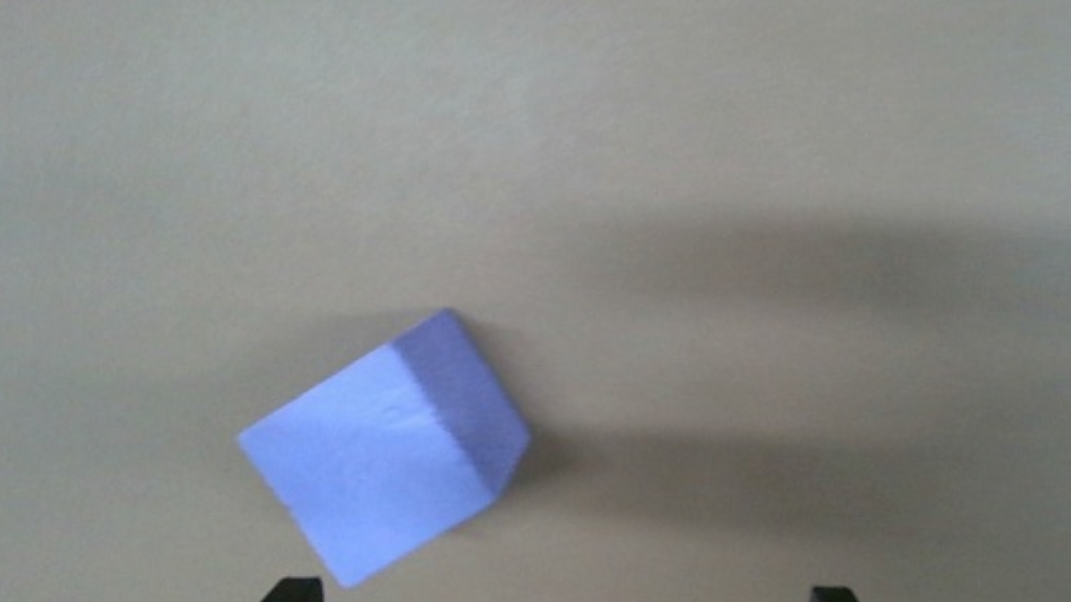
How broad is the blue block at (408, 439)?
Something like 7.9cm.
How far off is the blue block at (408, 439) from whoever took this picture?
The blue block at (408, 439) sits about 24.9cm away.
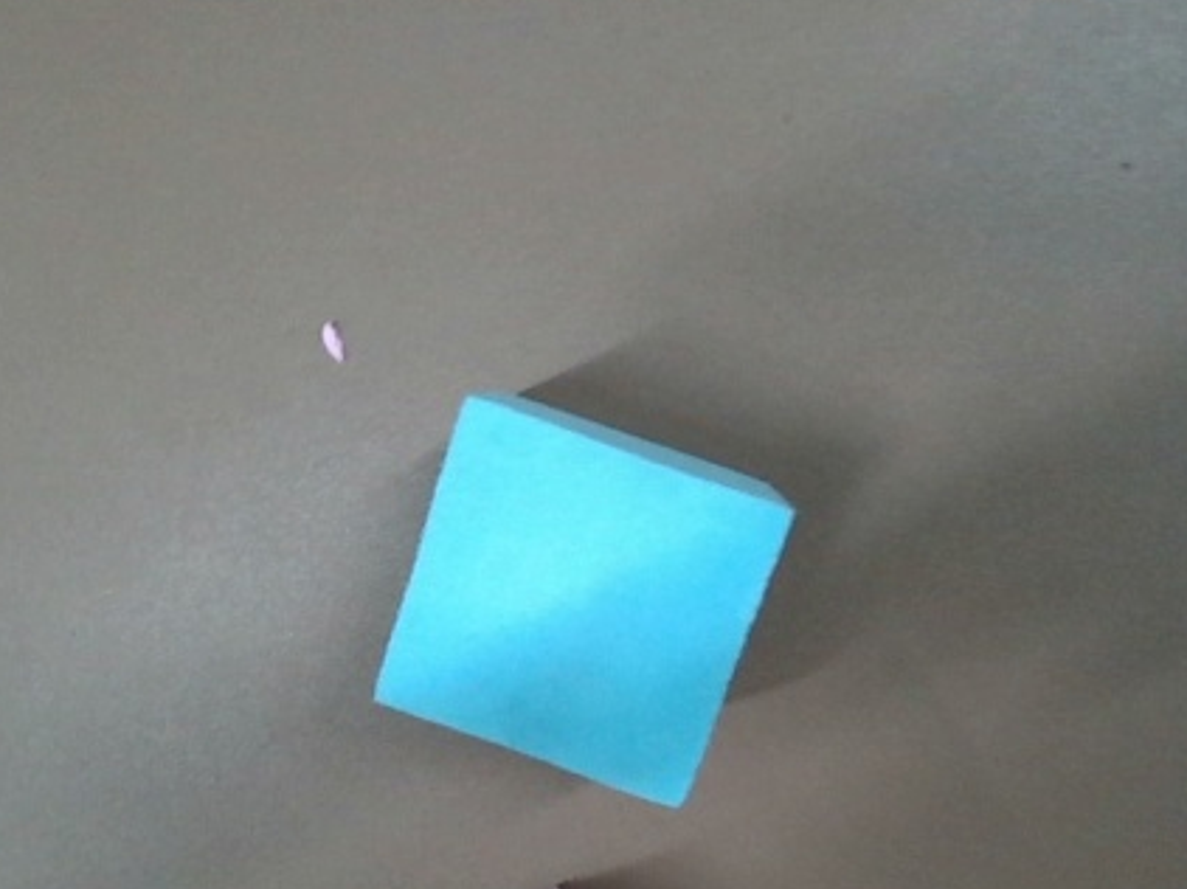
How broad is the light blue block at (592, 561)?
Something like 5.9cm.
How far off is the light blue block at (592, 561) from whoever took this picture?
The light blue block at (592, 561) sits about 19.3cm away.
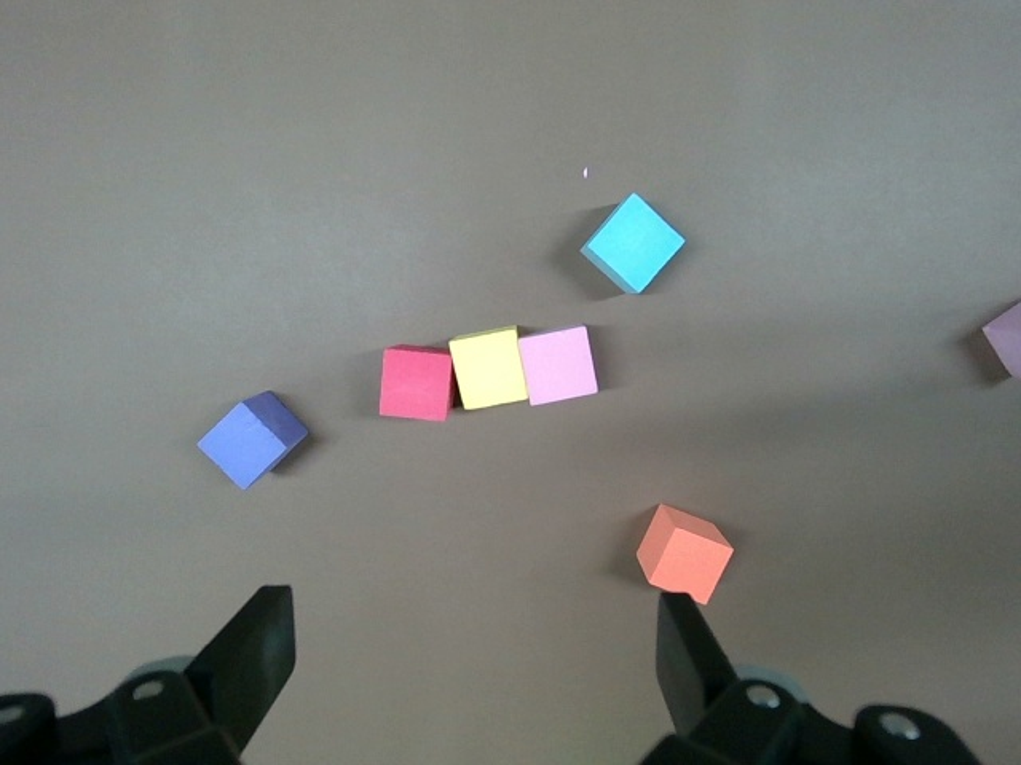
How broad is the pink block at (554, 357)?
Something like 5.8cm.
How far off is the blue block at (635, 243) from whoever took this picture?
The blue block at (635, 243) sits about 52.6cm away.
